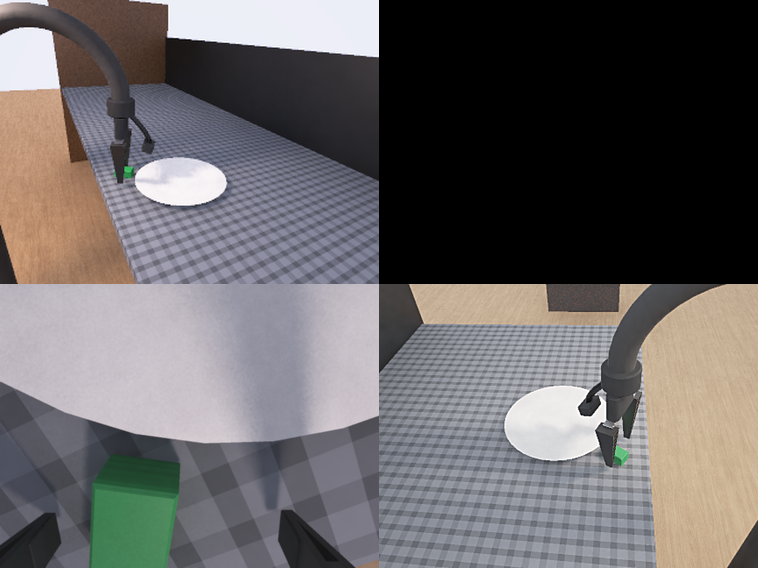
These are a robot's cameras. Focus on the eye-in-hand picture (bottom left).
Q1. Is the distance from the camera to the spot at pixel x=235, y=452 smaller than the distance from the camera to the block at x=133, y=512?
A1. No

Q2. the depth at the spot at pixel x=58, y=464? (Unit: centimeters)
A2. Relative to the camera, the spot at pixel x=58, y=464 sits at a depth of 10 centimeters.

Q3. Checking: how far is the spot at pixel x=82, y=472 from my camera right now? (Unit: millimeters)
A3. From where the picture was taken, the spot at pixel x=82, y=472 is about 105 millimeters away.

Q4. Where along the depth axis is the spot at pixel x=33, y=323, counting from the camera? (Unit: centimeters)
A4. From where the picture was taken, the spot at pixel x=33, y=323 is about 8 centimeters away.

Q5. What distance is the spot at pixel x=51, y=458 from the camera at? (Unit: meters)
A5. Measured from the camera, the spot at pixel x=51, y=458 is 0.10 meters away.

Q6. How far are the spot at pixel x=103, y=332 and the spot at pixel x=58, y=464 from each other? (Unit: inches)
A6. The distance of the spot at pixel x=103, y=332 from the spot at pixel x=58, y=464 is about 2 inches.

